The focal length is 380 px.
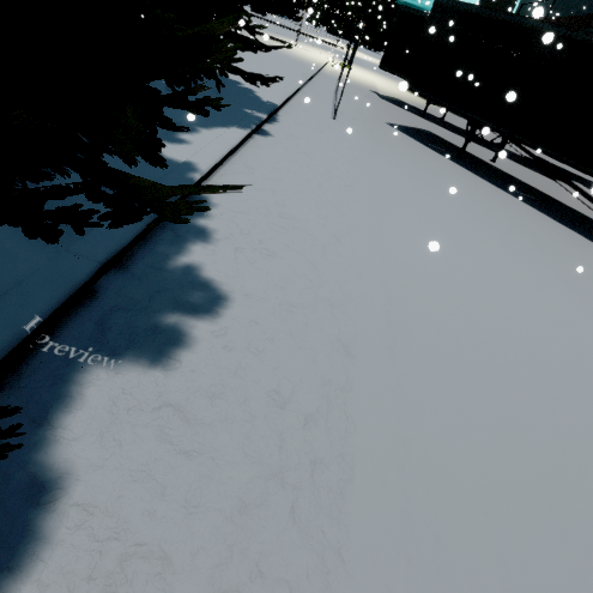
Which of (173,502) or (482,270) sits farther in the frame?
(482,270)

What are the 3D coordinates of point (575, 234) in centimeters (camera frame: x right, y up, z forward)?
(732, 165, 954)

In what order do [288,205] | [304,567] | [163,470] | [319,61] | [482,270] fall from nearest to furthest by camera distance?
[304,567] → [163,470] → [288,205] → [482,270] → [319,61]

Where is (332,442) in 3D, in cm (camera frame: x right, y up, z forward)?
(28, -109, 294)

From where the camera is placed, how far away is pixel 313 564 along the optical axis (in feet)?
7.50

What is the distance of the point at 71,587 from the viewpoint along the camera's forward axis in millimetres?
1926

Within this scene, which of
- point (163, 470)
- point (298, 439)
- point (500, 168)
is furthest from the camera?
point (500, 168)

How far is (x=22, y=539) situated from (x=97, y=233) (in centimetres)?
255

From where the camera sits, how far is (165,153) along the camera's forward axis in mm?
5685

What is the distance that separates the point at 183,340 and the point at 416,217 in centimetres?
552

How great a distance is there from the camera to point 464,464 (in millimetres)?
3147

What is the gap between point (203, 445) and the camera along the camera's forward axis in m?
2.59

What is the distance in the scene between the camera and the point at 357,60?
37092 mm

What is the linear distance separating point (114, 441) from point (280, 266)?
252 centimetres

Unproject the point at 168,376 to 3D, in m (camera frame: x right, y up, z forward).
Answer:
(-0.94, -0.58, 2.93)

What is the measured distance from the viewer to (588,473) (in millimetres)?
3395

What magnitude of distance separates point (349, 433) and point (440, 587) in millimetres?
1080

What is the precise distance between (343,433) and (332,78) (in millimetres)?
20626

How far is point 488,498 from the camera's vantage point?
2.96 meters

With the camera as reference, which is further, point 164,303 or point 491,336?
point 491,336

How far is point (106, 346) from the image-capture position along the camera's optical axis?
2.99 meters

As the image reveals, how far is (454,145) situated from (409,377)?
14.0 meters

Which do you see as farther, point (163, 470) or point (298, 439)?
point (298, 439)
